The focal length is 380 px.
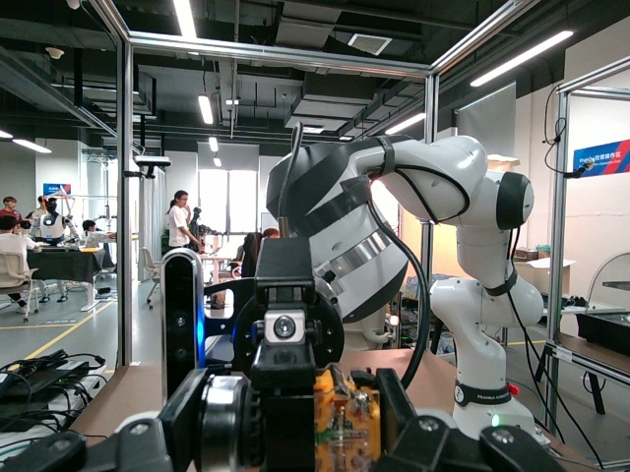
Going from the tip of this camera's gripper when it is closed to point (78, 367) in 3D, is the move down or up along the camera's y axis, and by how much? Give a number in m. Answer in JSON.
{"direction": "down", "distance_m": 0.356}

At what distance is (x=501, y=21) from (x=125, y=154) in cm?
140.4

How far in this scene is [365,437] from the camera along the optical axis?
0.134m

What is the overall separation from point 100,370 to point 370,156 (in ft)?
4.231

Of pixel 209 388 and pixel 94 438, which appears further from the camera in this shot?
pixel 94 438

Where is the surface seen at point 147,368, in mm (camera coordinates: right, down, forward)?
(-622, 466, 1380)

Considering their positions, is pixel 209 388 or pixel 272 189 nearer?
pixel 209 388

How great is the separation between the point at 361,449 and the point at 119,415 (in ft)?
3.707

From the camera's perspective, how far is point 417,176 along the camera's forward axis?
1.939 ft

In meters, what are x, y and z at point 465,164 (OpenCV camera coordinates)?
(0.233, -0.120, 0.602)

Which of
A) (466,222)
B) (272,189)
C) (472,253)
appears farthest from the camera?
(472,253)

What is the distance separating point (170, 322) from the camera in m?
0.224

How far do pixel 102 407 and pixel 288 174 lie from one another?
103.0 centimetres

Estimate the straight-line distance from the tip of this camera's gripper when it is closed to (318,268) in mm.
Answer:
242

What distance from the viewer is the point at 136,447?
0.335 ft

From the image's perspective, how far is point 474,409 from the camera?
88.3cm

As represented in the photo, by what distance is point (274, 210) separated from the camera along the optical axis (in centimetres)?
45.3

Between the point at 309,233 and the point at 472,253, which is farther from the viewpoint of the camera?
the point at 472,253

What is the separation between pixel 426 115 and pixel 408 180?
1102mm

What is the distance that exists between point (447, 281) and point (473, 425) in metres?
0.338

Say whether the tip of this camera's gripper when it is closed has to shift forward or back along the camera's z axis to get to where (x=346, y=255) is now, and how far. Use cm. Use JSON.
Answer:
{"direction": "forward", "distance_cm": 25.0}

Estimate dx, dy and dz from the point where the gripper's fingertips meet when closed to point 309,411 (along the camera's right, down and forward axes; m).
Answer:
(0.007, -0.003, -0.034)

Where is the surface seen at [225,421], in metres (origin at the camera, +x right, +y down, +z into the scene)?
(-0.032, 0.063, 0.131)

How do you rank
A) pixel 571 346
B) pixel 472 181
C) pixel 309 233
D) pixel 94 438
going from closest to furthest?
pixel 309 233, pixel 472 181, pixel 94 438, pixel 571 346

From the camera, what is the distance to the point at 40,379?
3.623 feet

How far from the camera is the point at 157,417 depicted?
120 millimetres

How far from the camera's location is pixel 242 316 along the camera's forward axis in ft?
0.647
